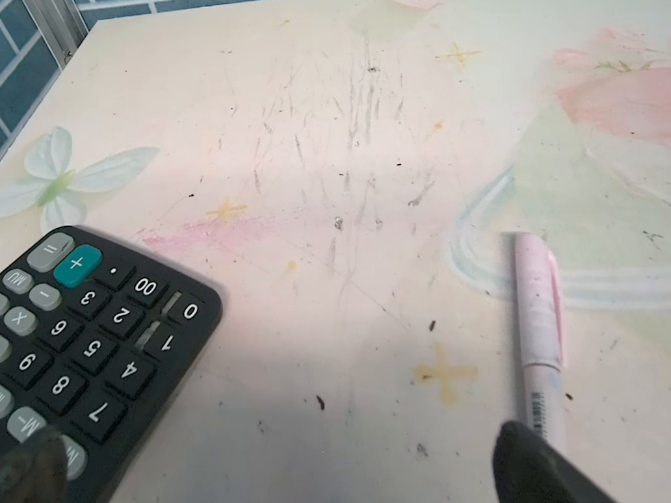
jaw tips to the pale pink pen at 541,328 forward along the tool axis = 6.7 cm
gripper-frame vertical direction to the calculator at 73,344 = Down
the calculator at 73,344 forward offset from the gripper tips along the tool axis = 8.6 cm
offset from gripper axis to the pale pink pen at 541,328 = 10.6 cm right, then 3.4 cm down
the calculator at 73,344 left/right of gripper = Left
